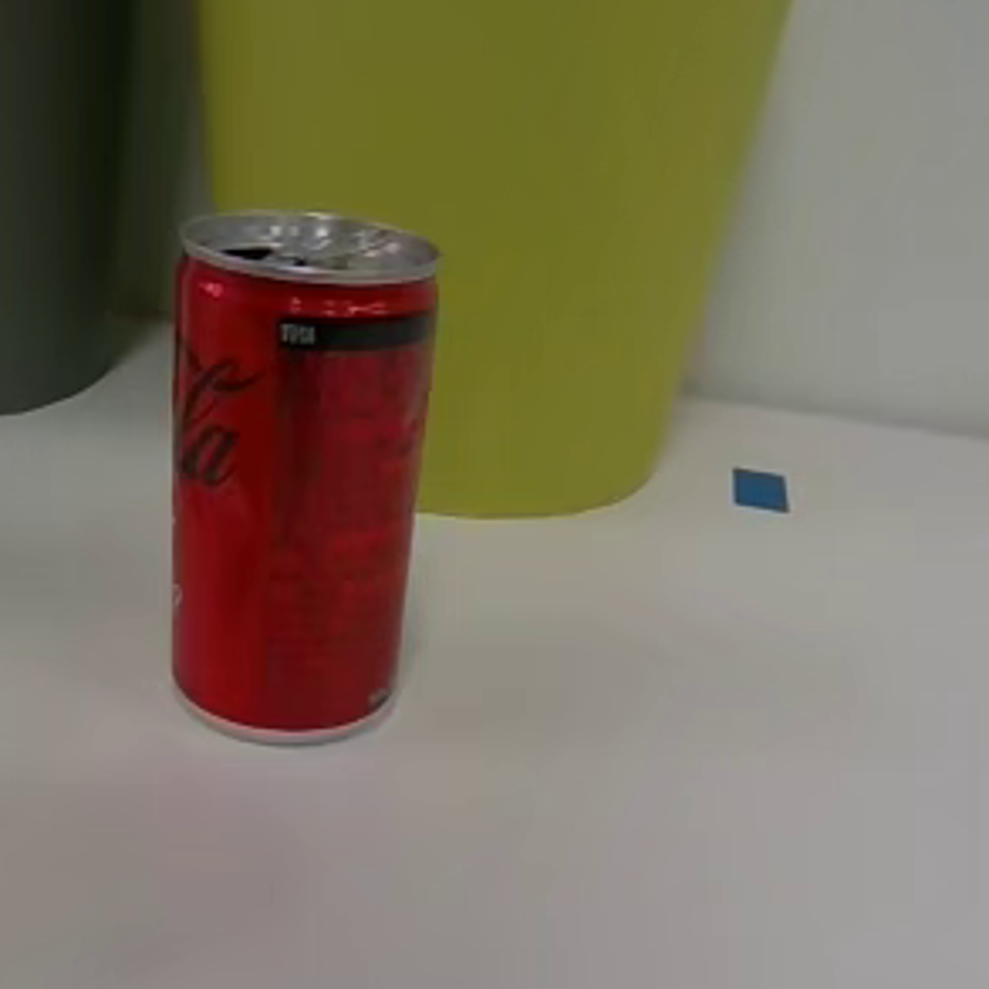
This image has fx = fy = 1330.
Q: How far is the red can from me, looking through this camera?
A) 487 millimeters B) 262 millimeters C) 908 millimeters D) 141 millimeters
A: B) 262 millimeters
Q: Find the true width of the red can.
A) 50 millimeters B) 71 millimeters
A: A) 50 millimeters
Q: Longest side of the red can — how long?
A) 111 millimeters B) 65 millimeters
A: A) 111 millimeters
